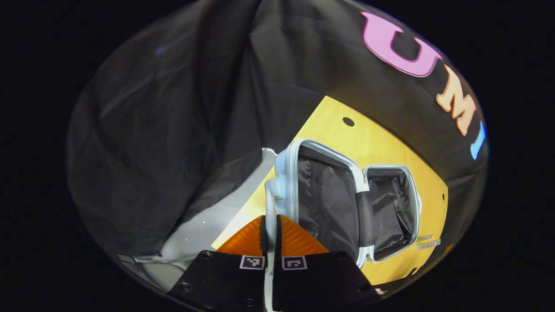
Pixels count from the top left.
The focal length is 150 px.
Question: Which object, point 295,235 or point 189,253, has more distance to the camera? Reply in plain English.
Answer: That would be point 189,253.

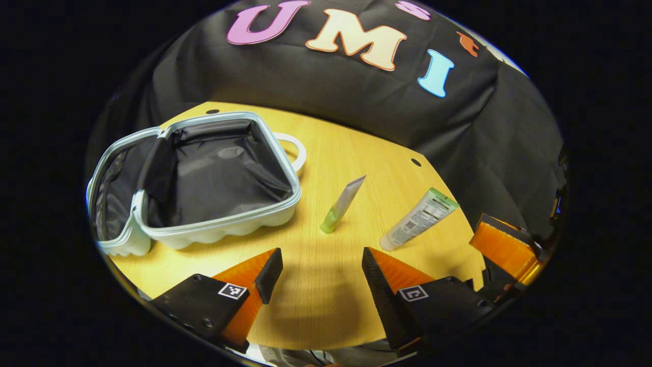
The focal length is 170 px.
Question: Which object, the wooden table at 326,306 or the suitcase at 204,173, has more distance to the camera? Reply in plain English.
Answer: That would be the suitcase.

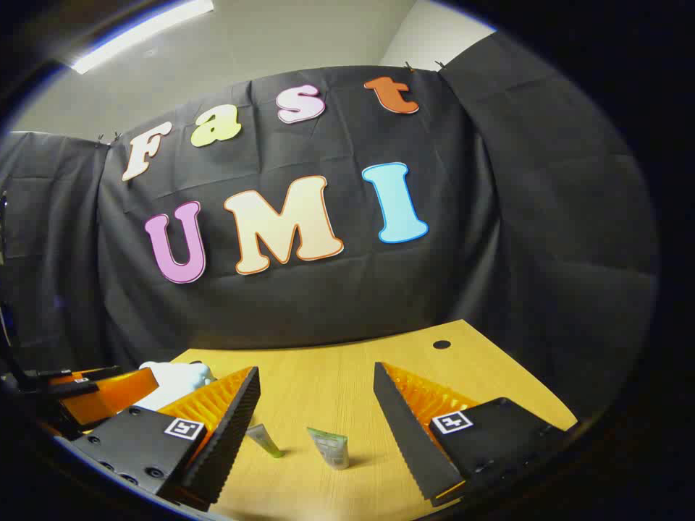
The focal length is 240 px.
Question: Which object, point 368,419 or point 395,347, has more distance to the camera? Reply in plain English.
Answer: That would be point 395,347.

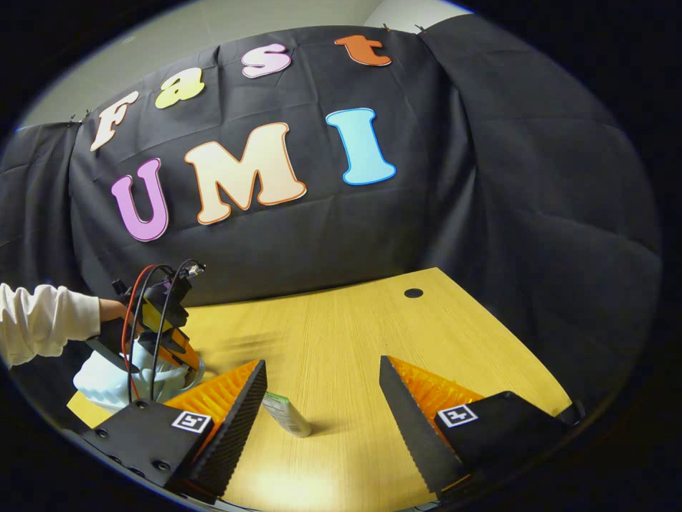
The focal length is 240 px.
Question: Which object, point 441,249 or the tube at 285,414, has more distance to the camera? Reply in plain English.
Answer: That would be point 441,249.

